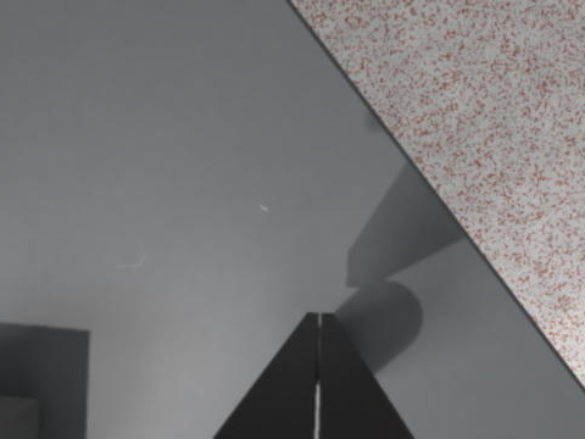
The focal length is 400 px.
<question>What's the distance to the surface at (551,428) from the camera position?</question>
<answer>14.7 cm</answer>
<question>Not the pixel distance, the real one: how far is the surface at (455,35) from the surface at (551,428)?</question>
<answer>86.5 cm</answer>
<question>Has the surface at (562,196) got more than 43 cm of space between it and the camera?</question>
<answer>yes</answer>
